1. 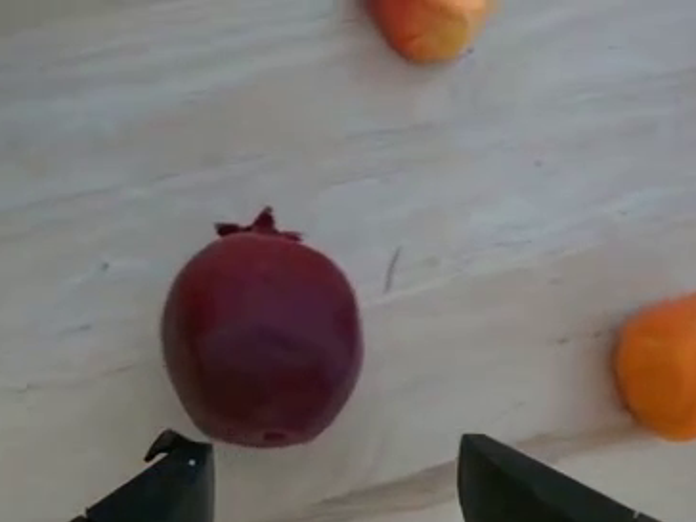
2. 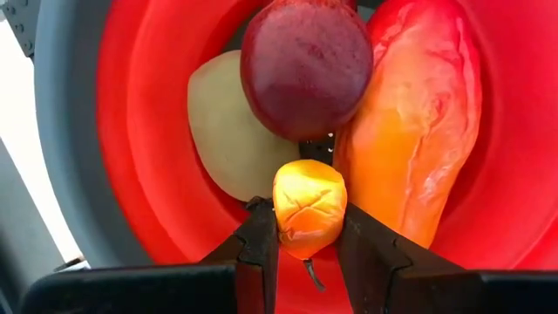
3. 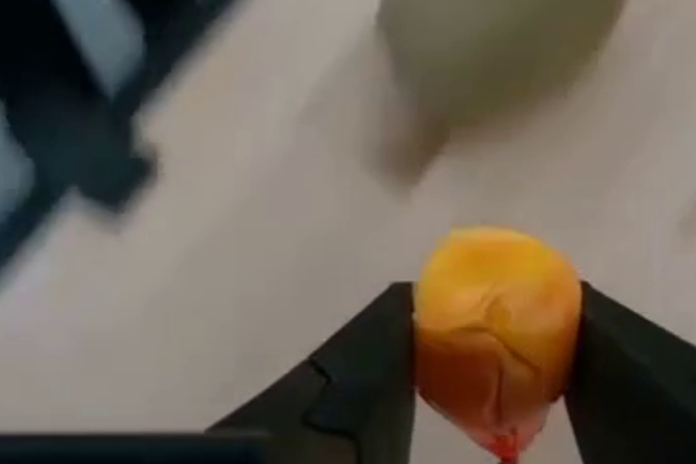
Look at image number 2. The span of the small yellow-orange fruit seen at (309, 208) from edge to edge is 2.3 cm.
